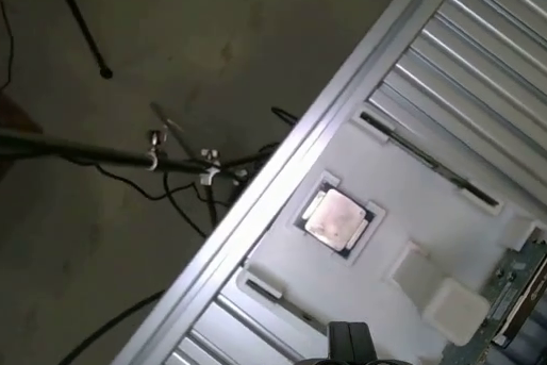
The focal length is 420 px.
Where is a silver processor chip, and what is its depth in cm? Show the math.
Location: (335, 220)
Edge pixels: (310, 203), (359, 235)
Apparent span = √((359 - 310)² + (235 - 203)²) = 59 px
True span ≈ 4.9 cm
Distance from the camera = focal length × true span / apparent span = 420 × 4.9 / 59 = 34.9 cm
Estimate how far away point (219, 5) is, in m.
1.286
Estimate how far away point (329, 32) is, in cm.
126.1
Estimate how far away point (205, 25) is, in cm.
128.4
